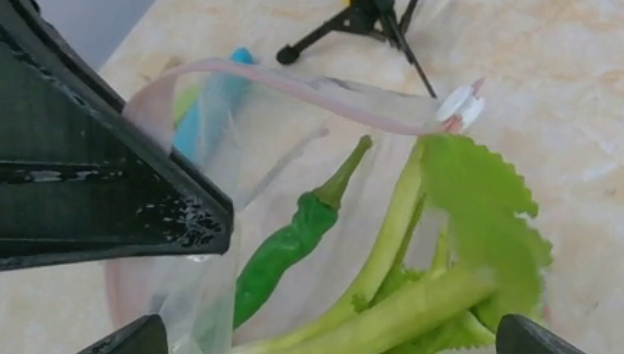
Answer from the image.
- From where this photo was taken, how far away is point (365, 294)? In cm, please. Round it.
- approx. 26 cm
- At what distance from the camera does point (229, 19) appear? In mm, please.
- approx. 672 mm
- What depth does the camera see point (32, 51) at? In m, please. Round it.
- approx. 0.16 m
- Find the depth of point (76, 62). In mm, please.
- approx. 175 mm
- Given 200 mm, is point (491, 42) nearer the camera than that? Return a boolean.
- false
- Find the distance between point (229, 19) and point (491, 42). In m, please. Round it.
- approx. 0.29 m
